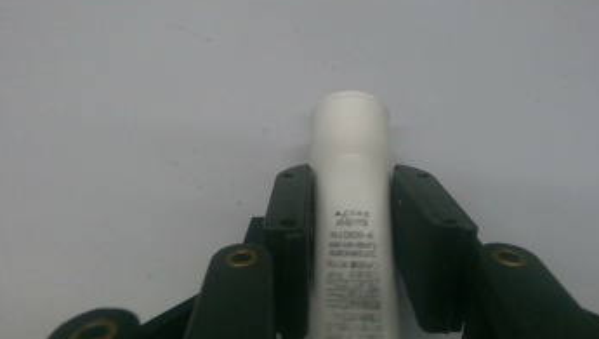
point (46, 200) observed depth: 0.120 m
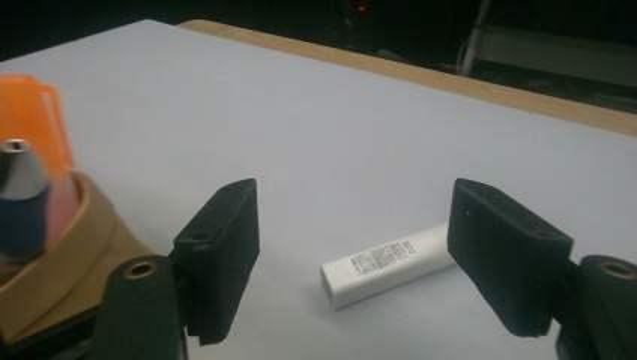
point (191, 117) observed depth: 0.323 m
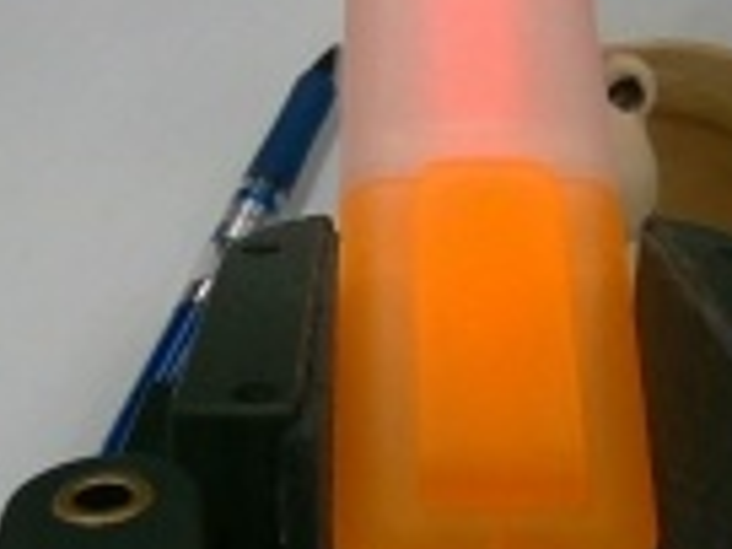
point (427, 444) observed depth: 0.084 m
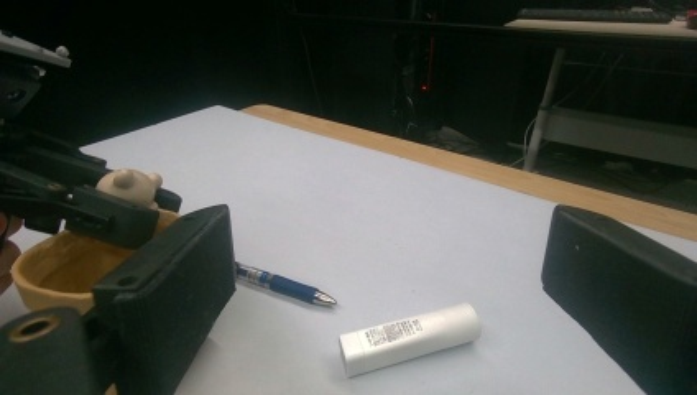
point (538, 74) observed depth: 1.632 m
